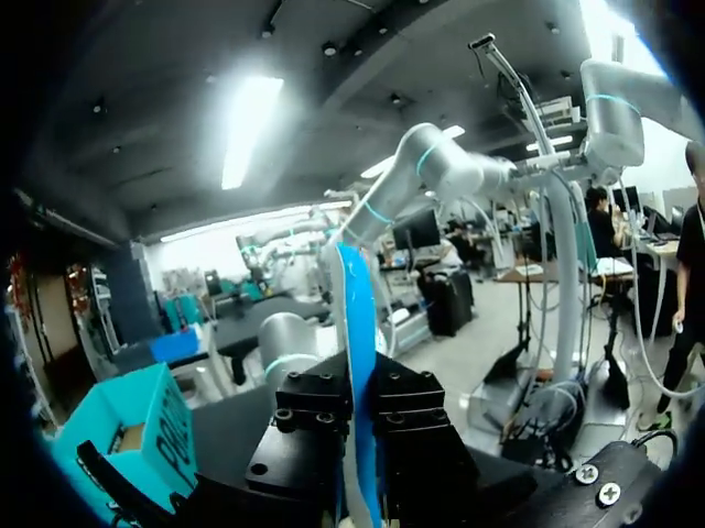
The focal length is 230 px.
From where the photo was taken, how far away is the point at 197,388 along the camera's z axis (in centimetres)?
125.3

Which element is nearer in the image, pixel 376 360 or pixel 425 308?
pixel 376 360

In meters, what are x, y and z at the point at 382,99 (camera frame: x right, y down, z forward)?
(0.348, -2.545, 2.762)

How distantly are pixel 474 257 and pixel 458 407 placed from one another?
3270 mm

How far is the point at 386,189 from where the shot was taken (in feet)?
1.80

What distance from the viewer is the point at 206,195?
12.769 ft

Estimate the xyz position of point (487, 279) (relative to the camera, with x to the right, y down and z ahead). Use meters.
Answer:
(2.150, 0.150, 3.501)

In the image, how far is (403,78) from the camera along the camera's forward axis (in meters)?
2.32

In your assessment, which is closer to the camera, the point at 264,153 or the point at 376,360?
the point at 376,360

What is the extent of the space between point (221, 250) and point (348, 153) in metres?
3.27

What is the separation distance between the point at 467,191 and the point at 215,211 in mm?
4966

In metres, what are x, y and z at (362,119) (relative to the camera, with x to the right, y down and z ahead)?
(0.059, -2.446, 3.185)

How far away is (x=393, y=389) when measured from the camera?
0.260 feet

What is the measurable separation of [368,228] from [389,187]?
133mm

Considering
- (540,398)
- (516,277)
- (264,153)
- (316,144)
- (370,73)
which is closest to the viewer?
(540,398)

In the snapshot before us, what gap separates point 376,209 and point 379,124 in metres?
3.68

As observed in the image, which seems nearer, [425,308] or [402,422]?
[402,422]

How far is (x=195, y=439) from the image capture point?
1.032ft

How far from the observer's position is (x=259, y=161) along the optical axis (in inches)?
135.42

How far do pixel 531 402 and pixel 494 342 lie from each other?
1.19 meters

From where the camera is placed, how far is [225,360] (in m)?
1.07

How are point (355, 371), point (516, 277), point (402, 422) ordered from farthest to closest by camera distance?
point (516, 277) → point (355, 371) → point (402, 422)

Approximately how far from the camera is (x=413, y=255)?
2.40 meters
